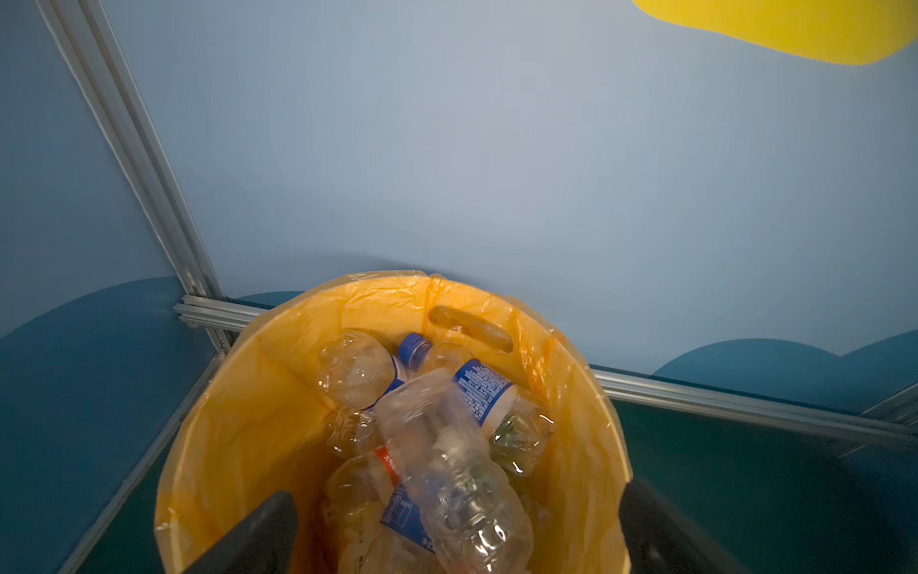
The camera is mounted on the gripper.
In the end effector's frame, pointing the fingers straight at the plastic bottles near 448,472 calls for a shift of 0.3 cm to the left and 9.7 cm down.
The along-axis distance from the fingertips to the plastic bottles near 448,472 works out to 8.1 cm.
